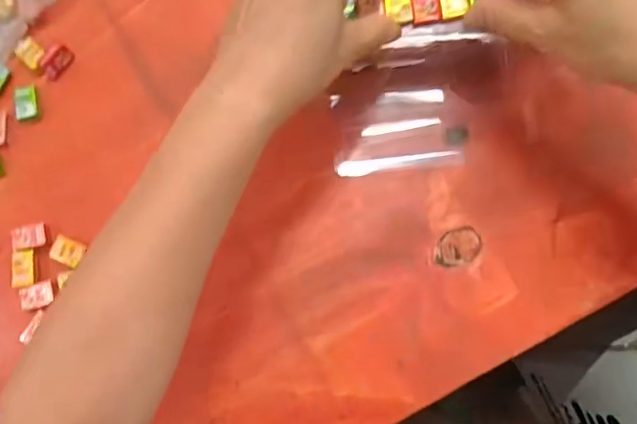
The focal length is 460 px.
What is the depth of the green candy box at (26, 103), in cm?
35.5
